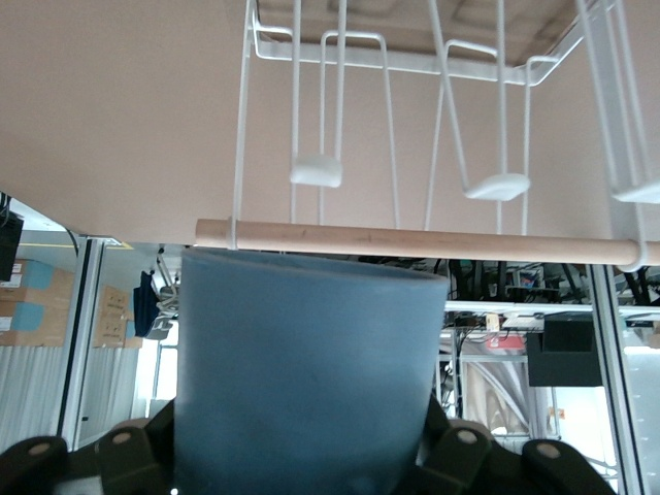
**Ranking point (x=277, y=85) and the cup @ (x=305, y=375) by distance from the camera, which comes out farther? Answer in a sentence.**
Point (x=277, y=85) is the farther one.

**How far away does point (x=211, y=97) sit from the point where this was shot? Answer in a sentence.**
That's 14.4 in.

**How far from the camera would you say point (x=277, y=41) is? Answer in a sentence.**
I'd say 11.7 in.

